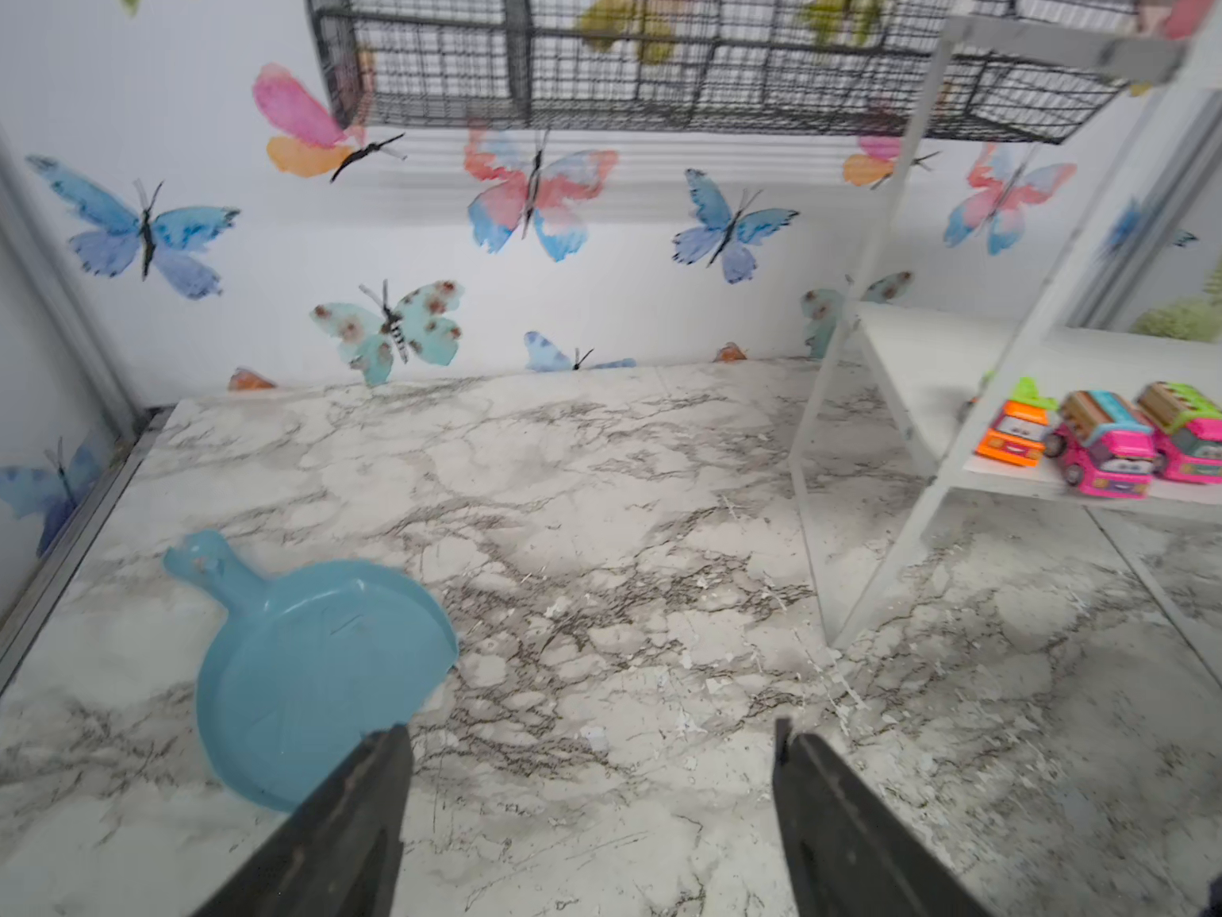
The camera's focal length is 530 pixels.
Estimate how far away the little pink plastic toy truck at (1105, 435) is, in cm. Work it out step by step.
Actual size: about 5.2 cm
Opposite edges: (1086, 493), (1119, 397)
Apparent size = sqrt((1119 - 1086)^2 + (493 - 397)^2) = 102 px
Distance = focal length * actual size / apparent size = 530 * 5.2 / 102 = 27.0 cm
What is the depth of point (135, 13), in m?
0.378
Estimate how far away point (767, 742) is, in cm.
33.2
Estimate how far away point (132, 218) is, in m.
0.454
